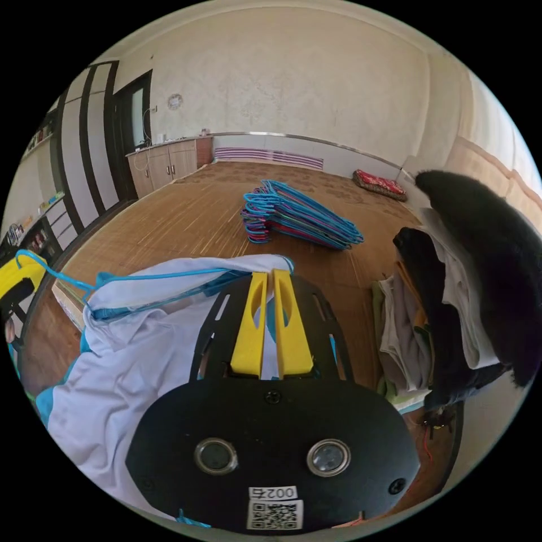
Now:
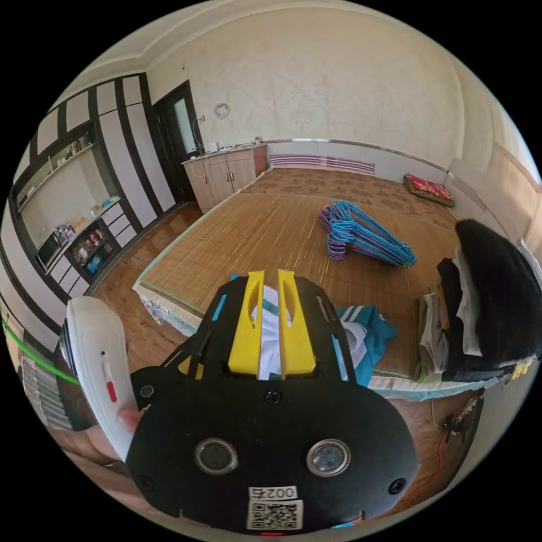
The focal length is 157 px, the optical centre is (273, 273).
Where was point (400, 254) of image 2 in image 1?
[341, 230]
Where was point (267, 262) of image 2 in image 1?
[170, 250]
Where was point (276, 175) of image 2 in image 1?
[217, 167]
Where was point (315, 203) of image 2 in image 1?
[248, 189]
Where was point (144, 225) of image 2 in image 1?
[85, 225]
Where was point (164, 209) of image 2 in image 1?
[107, 207]
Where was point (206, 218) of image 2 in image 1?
[130, 209]
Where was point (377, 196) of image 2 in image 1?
[322, 187]
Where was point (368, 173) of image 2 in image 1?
[316, 168]
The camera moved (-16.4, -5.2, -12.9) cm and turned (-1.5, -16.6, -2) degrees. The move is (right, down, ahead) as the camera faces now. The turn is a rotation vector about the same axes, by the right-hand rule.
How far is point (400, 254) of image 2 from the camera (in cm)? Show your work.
In image 1: (341, 230)
Lens distortion: too large to triangulate
Depth by eye ≈ 46.4 cm
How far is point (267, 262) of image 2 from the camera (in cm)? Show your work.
In image 1: (170, 250)
Lens distortion: too large to triangulate
Depth by eye ≈ 64.7 cm
